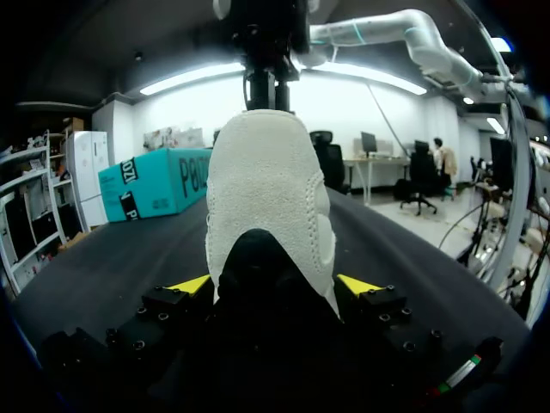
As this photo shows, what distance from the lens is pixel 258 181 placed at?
81mm

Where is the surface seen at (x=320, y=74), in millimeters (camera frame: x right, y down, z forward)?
(829, -2624, 2667)

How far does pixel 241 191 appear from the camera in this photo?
0.082 m

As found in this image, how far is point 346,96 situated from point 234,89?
212.5 cm

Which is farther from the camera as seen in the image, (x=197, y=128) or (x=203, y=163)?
(x=197, y=128)

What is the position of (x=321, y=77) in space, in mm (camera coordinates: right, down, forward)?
(861, -2572, 2687)

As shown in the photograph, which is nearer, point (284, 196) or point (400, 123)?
point (284, 196)

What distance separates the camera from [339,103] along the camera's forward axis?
2.857 metres

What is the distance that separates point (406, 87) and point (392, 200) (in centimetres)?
267.6

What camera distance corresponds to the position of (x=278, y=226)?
3.19 inches

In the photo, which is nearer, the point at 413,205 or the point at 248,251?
the point at 248,251

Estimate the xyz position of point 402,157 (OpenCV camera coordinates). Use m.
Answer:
(2.803, -1.221, 3.202)

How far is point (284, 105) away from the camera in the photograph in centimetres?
18.6

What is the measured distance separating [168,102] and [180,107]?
0.338 meters

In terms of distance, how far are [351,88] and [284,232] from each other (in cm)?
393.2

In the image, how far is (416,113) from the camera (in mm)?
2939

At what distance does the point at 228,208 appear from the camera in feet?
0.274

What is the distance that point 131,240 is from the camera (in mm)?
249

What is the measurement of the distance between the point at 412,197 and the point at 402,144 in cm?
166.1

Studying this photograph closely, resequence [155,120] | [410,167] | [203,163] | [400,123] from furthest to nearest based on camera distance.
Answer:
[400,123], [155,120], [410,167], [203,163]

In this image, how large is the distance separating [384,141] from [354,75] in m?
1.502

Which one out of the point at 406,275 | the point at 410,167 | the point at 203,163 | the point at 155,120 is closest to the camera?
the point at 406,275

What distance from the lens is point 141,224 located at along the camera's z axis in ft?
1.077
